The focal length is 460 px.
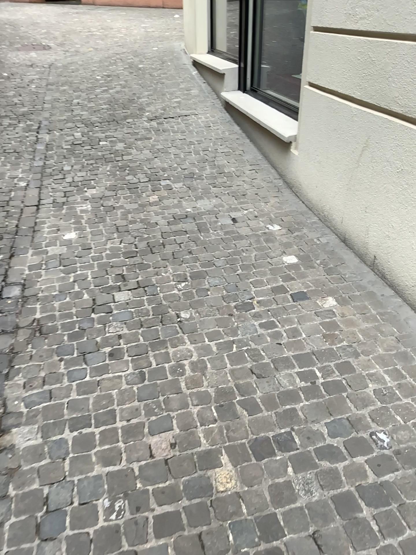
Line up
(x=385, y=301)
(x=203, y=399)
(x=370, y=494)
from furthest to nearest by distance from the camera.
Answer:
(x=385, y=301), (x=203, y=399), (x=370, y=494)

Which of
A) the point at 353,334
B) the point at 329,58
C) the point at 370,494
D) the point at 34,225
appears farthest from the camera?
the point at 34,225

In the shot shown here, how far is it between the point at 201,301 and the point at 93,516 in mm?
1313

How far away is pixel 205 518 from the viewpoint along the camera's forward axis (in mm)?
1544

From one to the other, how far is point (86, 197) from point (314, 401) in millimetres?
2798

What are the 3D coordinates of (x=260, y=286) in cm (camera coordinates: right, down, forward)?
(32, 9, 275)

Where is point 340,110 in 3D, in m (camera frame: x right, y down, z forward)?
(0.88, -1.06, 3.06)

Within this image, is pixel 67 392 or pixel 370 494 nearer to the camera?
pixel 370 494

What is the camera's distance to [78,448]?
5.92 feet

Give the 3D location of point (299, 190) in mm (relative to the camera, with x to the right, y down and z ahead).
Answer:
(780, -685, 3920)

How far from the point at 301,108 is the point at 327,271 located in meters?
1.46

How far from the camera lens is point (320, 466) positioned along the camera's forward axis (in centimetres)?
169

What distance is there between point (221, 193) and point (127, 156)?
4.33 feet

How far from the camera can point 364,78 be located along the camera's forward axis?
2.72 metres

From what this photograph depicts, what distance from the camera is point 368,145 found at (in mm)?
2744

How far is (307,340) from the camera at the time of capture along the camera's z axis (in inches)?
90.9

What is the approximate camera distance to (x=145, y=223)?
3.56m

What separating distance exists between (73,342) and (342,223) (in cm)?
194

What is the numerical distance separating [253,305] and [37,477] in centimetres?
137

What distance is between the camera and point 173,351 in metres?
2.28

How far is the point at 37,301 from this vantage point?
8.86 feet

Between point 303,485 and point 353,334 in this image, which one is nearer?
point 303,485

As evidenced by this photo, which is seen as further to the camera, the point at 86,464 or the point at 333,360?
the point at 333,360
